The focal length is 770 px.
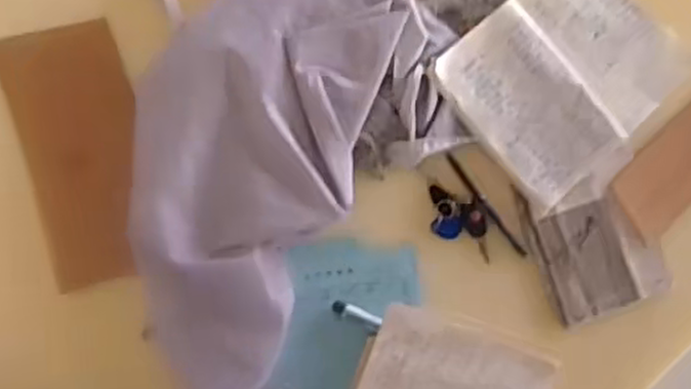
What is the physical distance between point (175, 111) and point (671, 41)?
531 mm

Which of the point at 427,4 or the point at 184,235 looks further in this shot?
the point at 427,4

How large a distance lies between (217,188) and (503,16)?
1.138 ft

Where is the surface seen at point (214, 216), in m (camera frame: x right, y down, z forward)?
(-0.117, 0.022, 0.754)

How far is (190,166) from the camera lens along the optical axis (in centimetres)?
76.5

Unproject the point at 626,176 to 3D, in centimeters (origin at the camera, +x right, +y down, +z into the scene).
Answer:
(31.5, -2.3, 83.3)

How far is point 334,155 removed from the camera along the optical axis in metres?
0.785

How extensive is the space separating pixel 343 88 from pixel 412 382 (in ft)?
0.992

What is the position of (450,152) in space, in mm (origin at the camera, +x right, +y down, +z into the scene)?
(112, -44, 817)

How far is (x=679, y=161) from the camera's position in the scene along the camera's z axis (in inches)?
32.58

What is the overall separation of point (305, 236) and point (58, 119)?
252 mm

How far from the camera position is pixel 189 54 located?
0.789 m

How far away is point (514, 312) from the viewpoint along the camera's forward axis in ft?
2.626

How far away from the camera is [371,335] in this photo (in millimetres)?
780

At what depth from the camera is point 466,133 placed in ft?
2.683

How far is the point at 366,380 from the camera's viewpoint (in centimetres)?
76.6

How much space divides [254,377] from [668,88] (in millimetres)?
542

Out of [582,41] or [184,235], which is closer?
[184,235]

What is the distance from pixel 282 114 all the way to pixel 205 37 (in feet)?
0.325

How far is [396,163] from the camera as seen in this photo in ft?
2.650
